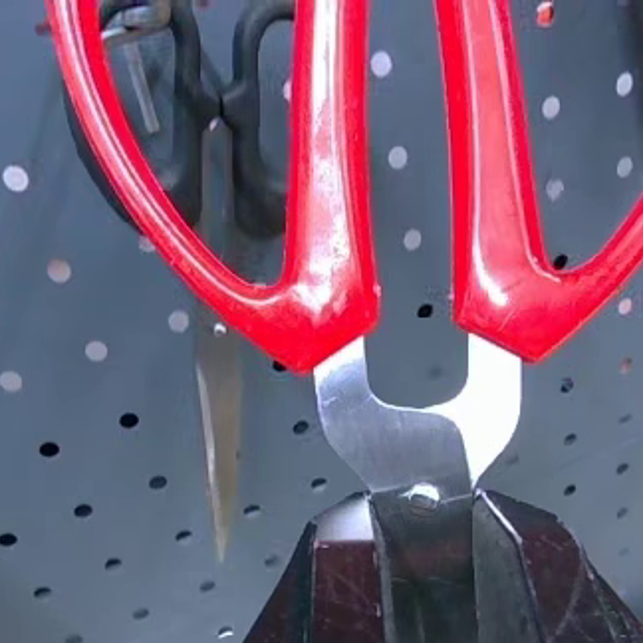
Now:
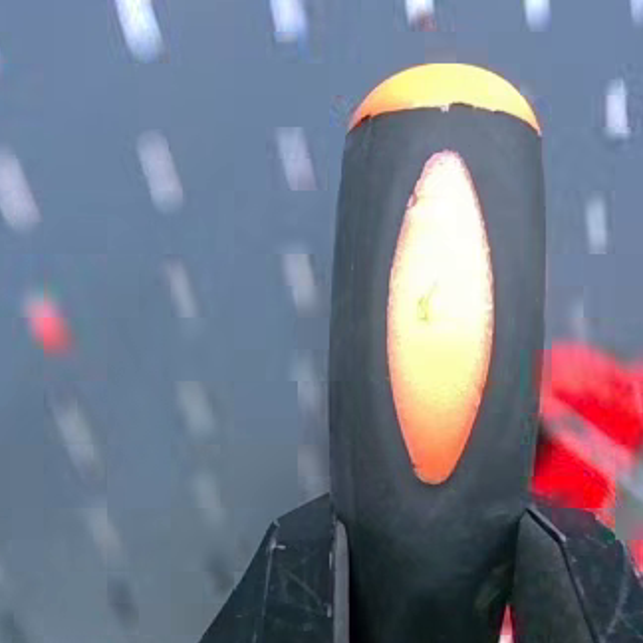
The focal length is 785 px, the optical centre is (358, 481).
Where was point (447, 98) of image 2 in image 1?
out of view
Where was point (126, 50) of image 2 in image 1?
out of view
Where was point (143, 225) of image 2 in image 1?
out of view
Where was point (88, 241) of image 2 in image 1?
out of view
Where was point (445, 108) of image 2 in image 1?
out of view
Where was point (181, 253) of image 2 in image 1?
out of view
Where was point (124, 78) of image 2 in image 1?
out of view
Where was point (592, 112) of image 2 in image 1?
out of view
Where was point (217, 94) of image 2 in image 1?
out of view
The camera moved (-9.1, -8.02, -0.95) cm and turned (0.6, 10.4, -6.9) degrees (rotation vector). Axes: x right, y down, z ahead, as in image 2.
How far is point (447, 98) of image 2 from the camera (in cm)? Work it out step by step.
Match in image 1: out of view, so can't triangulate
Depth ≈ 8.1 cm
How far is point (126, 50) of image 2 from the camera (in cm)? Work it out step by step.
Match in image 1: out of view, so can't triangulate
Depth ≈ 11.9 cm
